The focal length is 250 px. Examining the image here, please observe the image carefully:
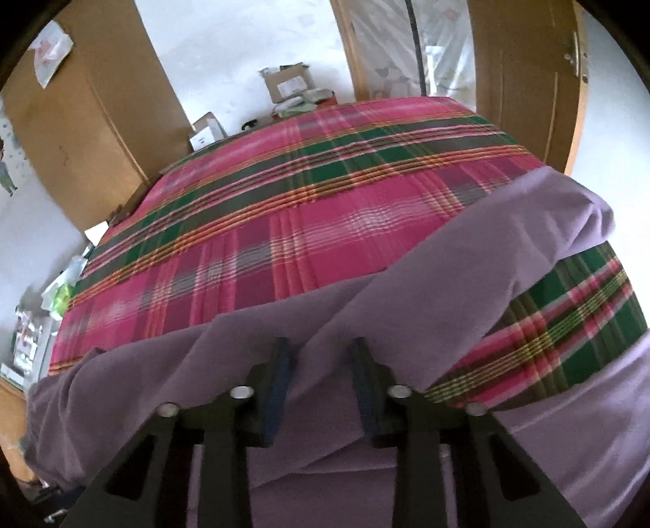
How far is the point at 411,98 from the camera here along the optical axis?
0.380 m

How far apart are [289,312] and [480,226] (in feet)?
0.407

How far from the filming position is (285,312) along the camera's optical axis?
0.411 feet

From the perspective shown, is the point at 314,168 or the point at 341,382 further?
the point at 314,168

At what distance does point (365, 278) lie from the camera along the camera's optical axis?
0.135 m

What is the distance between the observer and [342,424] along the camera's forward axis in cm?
9.5

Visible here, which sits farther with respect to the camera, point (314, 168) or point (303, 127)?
point (303, 127)

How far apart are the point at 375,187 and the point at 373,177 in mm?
18

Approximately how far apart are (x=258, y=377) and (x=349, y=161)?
0.249 metres

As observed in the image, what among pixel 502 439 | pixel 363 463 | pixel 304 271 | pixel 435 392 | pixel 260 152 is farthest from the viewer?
pixel 260 152

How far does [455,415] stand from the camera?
0.062 meters

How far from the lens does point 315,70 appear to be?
3.035 ft

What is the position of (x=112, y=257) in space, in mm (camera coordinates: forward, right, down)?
(300, -346, -36)

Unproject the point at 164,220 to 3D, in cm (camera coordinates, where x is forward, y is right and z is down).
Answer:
(30.1, -22.9, -8.4)

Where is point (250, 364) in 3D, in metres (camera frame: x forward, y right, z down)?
(0.112, -0.035, 0.041)

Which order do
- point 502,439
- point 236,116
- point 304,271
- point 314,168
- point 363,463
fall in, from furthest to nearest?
point 236,116 > point 314,168 > point 304,271 > point 363,463 > point 502,439

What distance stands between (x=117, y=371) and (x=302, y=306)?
0.125 m

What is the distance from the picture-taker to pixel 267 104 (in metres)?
1.082

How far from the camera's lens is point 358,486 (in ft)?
0.286

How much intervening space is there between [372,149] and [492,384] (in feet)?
0.886

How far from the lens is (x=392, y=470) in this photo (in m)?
0.087

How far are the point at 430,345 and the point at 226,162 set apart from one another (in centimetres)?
39.6

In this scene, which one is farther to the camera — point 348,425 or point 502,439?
point 348,425
